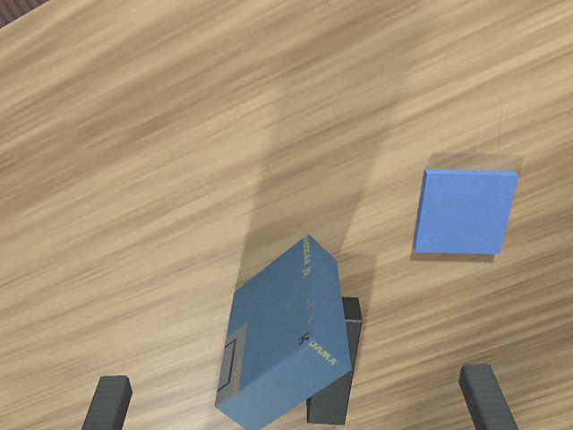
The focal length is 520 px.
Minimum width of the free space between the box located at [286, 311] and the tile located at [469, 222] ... 4 cm
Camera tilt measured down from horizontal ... 63 degrees
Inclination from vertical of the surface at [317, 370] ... 90 degrees
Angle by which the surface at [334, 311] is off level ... 90 degrees
